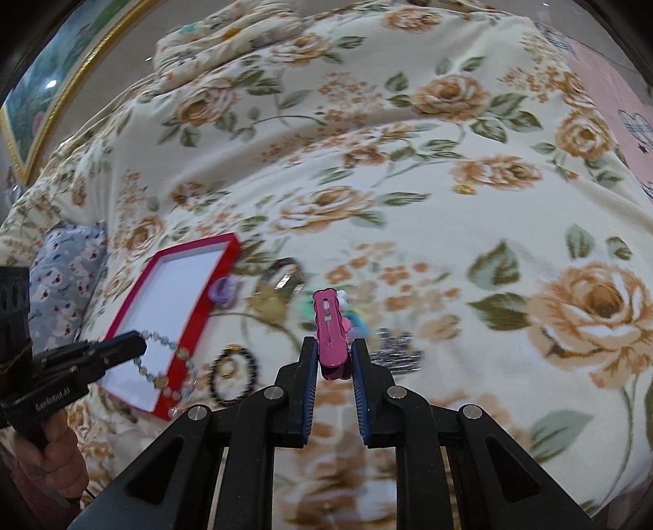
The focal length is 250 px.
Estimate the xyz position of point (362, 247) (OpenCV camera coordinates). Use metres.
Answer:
(0.034, -0.036, 0.276)

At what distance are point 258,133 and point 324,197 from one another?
0.28m

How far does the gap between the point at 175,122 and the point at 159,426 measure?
646 mm

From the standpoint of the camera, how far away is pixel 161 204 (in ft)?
1.77

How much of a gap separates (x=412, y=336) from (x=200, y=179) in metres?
0.59

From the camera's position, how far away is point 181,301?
1.083 feet

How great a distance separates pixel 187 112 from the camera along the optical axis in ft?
1.46

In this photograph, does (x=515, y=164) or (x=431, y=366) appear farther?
(x=515, y=164)

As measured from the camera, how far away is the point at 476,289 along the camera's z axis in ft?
0.63

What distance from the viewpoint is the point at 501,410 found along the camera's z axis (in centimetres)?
11.7

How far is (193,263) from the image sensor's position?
1.282ft

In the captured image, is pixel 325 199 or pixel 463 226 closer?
pixel 463 226

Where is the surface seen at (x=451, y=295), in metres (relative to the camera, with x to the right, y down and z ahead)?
(0.102, 0.014, 0.198)

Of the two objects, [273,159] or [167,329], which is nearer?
[167,329]

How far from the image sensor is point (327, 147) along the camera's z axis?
487 millimetres

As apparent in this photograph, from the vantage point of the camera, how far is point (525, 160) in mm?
295

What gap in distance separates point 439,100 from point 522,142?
20.1 centimetres
